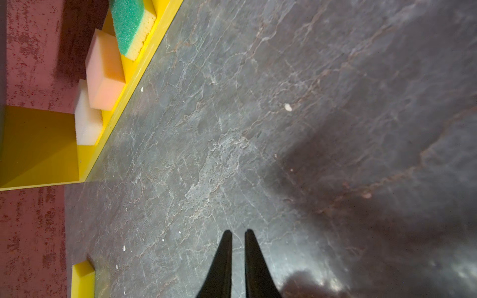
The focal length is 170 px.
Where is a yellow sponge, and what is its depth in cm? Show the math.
Position in the image: (83, 275)
Endpoints: (71, 278), (95, 280)
Size in the image = √((95 − 71)² + (280 − 278)²) = 24 px
Real size ≈ 5.4 cm
Depth = focal length × real size / size in the image = 170 × 5.4 / 24 = 38.3 cm
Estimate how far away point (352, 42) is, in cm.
9.5
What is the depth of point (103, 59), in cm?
25.2
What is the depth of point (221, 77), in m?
0.156
